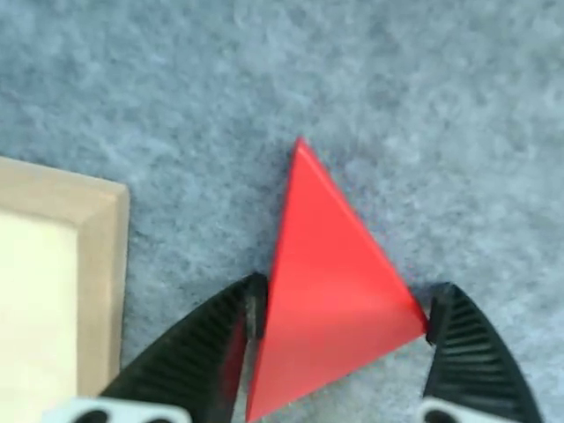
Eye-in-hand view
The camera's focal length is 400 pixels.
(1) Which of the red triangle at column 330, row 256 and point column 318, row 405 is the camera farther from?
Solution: Point column 318, row 405.
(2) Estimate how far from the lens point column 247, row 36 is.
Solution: 0.089 metres.
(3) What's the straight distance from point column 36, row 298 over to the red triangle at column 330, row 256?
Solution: 0.090 metres.
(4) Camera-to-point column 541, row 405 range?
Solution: 0.137 metres.
